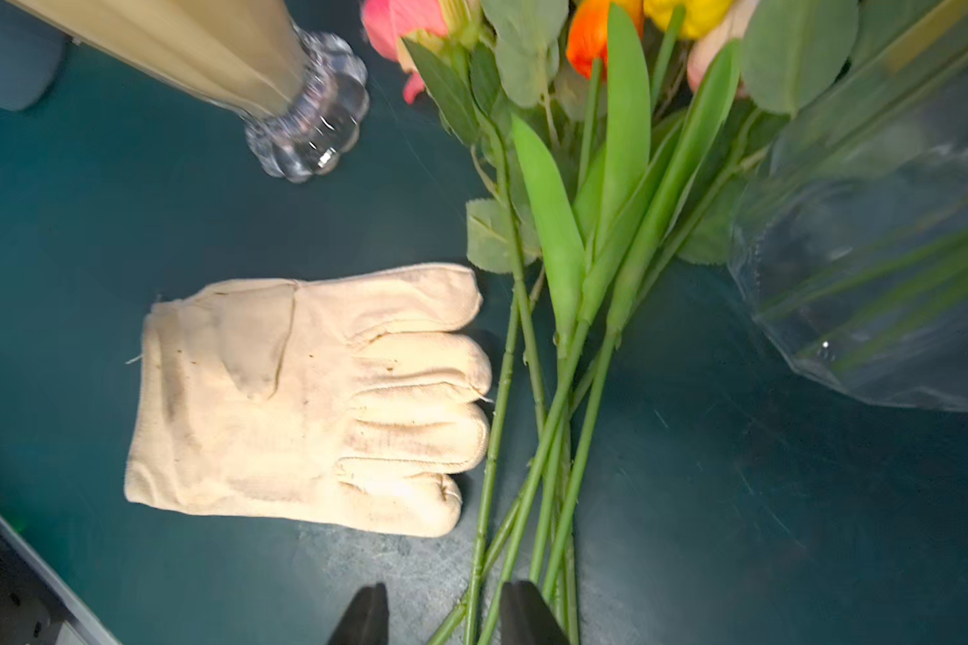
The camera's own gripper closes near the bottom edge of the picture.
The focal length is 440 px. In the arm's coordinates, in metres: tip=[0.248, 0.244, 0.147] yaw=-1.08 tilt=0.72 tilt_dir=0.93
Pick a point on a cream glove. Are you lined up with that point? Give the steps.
Cream glove: pixel (311, 390)
Spot straight below the gripper: (531, 525)
Error right in the image ≈ -0.132 m
Error up in the image ≈ 0.067 m
Image right, in the arm's axes = (cos(yaw), sin(yaw)) = (cos(-1.08), sin(-1.08)) = (0.471, -0.882)
Image up, in the arm's axes = (-sin(yaw), cos(yaw)) = (0.882, 0.471)
Move = error right × image right + error up × image up = -0.132 × (0.471, -0.882) + 0.067 × (0.882, 0.471) = (-0.003, 0.148) m
Goal = tip + move = (0.248, 0.244) + (-0.003, 0.148) = (0.245, 0.392) m
Length of the move = √((-0.003)² + 0.148²) = 0.148 m
Lined up (within 0.02 m)? 0.148 ≥ 0.02, so no
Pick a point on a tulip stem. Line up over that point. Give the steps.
Tulip stem: pixel (671, 31)
Spot straight below the gripper: (531, 525)
Error right in the image ≈ 0.073 m
Error up in the image ≈ 0.200 m
Image right, in the arm's axes = (cos(yaw), sin(yaw)) = (cos(-1.08), sin(-1.08)) = (0.471, -0.882)
Image up, in the arm's axes = (-sin(yaw), cos(yaw)) = (0.882, 0.471)
Move = error right × image right + error up × image up = 0.073 × (0.471, -0.882) + 0.200 × (0.882, 0.471) = (0.211, 0.030) m
Goal = tip + move = (0.248, 0.244) + (0.211, 0.030) = (0.459, 0.274) m
Length of the move = √(0.211² + 0.030²) = 0.213 m
Lined up before the move (within 0.02 m)? 0.213 ≥ 0.02, so no
